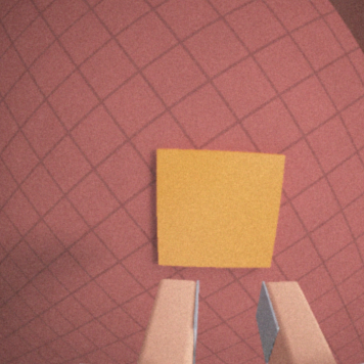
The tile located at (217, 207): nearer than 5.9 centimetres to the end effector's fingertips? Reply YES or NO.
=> NO
